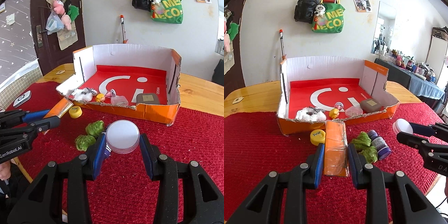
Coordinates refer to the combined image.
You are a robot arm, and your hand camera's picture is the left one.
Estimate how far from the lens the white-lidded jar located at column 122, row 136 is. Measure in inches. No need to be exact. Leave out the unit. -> 5
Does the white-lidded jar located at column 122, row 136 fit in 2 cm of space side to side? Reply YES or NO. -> NO
